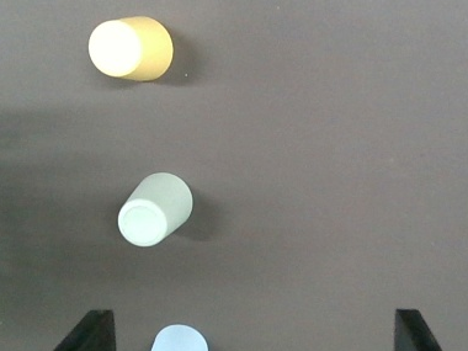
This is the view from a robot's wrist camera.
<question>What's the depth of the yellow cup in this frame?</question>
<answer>0.489 meters</answer>
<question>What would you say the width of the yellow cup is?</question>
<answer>0.064 meters</answer>
